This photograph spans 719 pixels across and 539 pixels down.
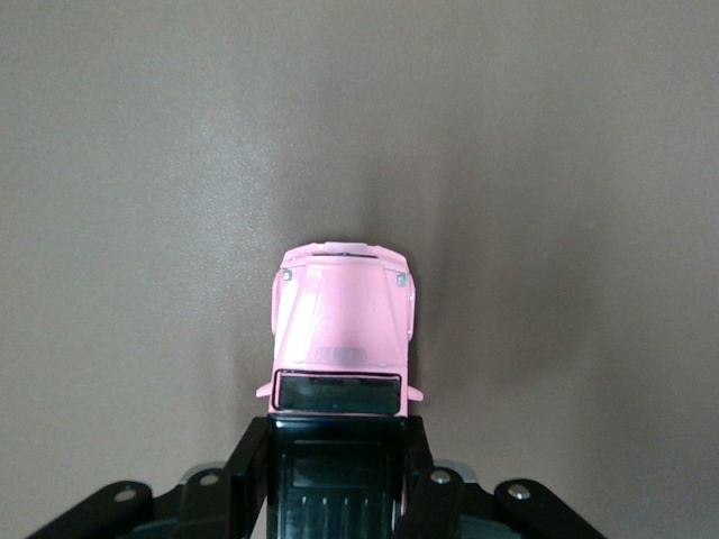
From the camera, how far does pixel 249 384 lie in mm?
178

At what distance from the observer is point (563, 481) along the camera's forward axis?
0.189m

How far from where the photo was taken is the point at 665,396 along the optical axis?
0.612ft

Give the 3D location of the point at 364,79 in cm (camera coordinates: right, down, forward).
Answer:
(0.1, -7.5, 16.6)

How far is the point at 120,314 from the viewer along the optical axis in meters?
0.172

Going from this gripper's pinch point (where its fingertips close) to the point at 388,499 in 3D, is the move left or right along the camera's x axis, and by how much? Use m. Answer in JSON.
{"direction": "right", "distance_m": 0.018}

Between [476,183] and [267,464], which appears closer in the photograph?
[267,464]

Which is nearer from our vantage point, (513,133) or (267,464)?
(267,464)

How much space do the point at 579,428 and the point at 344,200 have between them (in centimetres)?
14.0

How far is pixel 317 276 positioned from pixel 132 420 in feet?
0.342

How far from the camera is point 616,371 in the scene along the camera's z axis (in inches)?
7.25

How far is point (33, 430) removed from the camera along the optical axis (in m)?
0.176

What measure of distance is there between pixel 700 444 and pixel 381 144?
19.0cm

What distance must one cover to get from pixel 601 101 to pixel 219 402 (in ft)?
0.641

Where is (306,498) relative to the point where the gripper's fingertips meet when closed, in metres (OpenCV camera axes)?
(-0.007, 0.007, -0.031)

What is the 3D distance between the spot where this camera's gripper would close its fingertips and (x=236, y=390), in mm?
46

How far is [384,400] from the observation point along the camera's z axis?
13.7cm

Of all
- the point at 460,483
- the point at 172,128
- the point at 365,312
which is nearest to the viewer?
the point at 460,483

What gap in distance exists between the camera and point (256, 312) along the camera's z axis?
0.572 feet

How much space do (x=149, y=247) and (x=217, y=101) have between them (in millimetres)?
62

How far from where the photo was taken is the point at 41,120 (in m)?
0.162

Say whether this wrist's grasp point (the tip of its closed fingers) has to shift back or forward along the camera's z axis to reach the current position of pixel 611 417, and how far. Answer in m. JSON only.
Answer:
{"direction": "forward", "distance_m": 0.022}

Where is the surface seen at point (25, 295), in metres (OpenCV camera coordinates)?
(-0.133, 0.008, 0.169)

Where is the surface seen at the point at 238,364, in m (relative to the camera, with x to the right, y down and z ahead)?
(-0.050, 0.037, 0.177)

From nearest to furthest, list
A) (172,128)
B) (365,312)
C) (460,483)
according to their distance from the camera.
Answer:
(460,483) < (365,312) < (172,128)

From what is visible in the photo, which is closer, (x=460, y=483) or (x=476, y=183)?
(x=460, y=483)

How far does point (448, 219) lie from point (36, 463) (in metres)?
0.195
